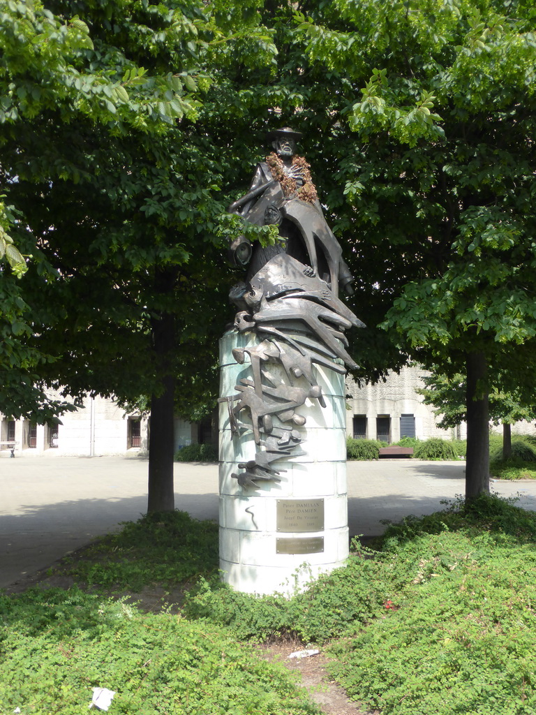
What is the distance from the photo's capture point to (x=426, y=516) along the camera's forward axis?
931 centimetres

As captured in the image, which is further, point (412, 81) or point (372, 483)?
point (372, 483)

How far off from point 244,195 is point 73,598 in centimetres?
474

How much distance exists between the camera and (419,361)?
10766mm

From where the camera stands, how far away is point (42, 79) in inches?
198

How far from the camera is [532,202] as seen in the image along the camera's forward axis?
7844 mm

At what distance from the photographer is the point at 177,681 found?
448cm

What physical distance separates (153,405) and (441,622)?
640cm

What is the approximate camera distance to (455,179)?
26.8 ft

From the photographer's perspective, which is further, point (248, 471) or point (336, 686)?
point (248, 471)

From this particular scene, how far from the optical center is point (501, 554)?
7.30 metres

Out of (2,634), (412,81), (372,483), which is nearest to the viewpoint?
(2,634)

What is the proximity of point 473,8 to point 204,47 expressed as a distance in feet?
10.3

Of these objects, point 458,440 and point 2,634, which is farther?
point 458,440

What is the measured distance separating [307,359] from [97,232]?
3.18m

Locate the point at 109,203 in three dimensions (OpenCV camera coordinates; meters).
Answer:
(-1.85, -1.80, 7.62)

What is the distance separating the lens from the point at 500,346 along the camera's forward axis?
28.4 ft

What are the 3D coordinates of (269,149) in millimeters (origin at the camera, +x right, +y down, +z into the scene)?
(24, -2822, 8852)

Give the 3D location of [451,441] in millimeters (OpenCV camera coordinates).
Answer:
(9740, 4471, 34625)

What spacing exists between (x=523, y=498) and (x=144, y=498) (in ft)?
32.4

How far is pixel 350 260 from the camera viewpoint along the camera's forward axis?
9.76 m

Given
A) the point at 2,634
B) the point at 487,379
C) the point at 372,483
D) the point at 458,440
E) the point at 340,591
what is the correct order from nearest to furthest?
the point at 2,634 < the point at 340,591 < the point at 487,379 < the point at 372,483 < the point at 458,440

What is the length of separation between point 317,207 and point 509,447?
21.3 meters
